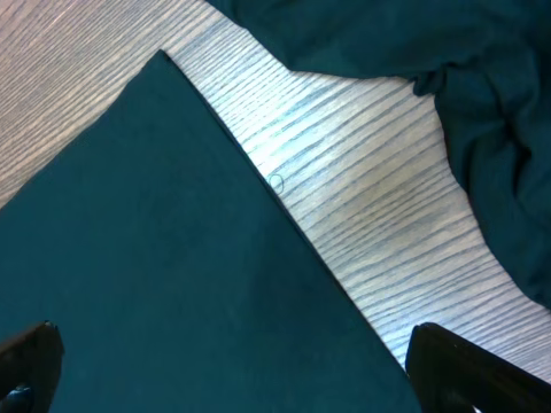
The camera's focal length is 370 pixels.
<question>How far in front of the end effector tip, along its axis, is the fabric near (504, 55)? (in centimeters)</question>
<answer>16.5 centimeters</answer>
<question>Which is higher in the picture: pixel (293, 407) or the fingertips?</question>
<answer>the fingertips</answer>
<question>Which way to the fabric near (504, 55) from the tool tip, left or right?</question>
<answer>right</answer>
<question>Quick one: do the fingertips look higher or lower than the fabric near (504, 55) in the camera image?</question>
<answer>lower</answer>
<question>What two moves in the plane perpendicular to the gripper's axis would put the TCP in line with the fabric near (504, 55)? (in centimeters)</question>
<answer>right by 15.9 centimeters, then up by 6.1 centimeters</answer>
